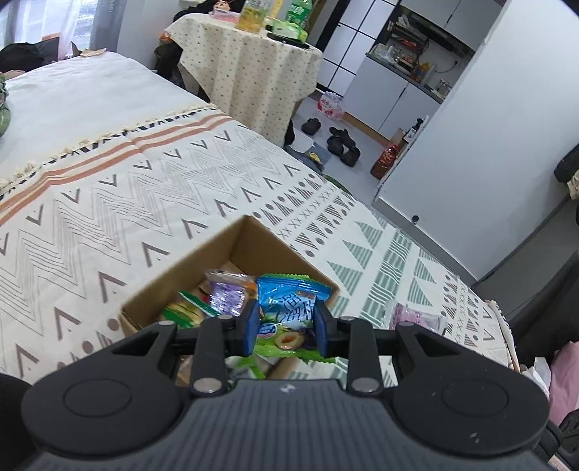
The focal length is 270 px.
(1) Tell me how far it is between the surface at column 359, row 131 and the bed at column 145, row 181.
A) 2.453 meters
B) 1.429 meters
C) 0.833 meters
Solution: A
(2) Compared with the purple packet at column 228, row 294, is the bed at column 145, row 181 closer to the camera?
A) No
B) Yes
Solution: A
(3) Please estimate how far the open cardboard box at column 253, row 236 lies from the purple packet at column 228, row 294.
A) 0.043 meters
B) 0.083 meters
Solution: B
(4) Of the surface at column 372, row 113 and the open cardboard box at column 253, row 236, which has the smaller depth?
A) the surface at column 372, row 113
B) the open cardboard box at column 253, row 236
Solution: B
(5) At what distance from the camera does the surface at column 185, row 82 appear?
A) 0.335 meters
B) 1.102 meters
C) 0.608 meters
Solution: B
